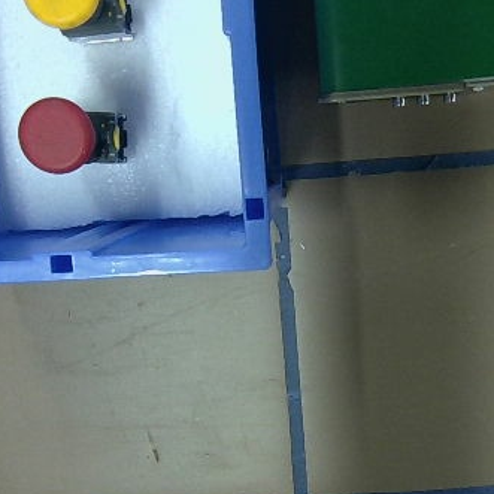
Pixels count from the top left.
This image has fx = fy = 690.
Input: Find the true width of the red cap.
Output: roughly 3.8 cm
